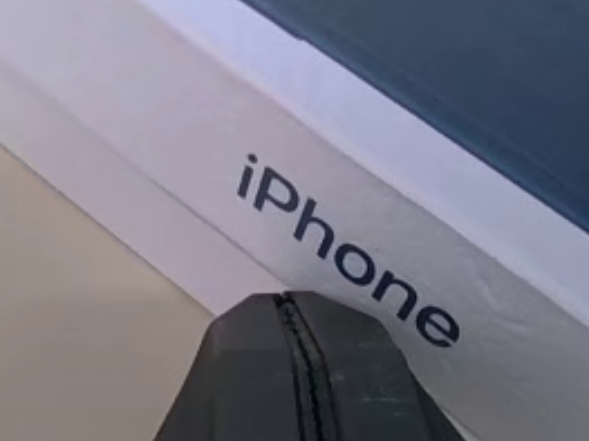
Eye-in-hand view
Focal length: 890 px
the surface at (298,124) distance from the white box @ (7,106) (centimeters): 5.3
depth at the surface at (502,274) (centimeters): 7.8
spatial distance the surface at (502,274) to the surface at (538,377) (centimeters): 1.1
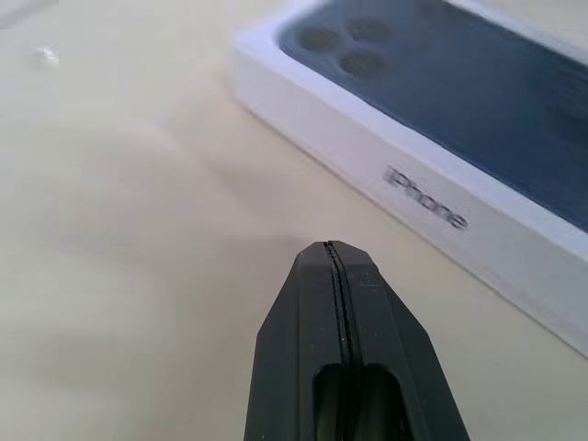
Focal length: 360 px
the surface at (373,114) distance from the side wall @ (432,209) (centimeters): 3.1
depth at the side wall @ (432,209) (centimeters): 10.1
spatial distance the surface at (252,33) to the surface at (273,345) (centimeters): 9.9
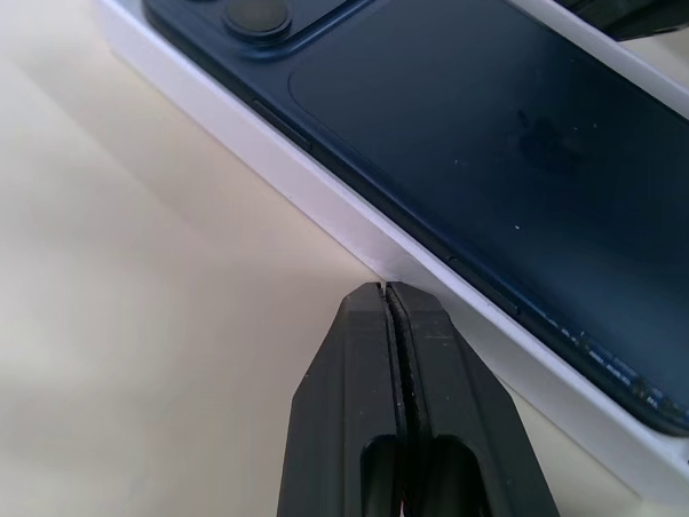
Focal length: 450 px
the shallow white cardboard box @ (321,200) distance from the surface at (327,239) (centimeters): 1.2
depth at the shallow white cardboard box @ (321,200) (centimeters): 9.7
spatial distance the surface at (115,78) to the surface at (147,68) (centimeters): 1.4
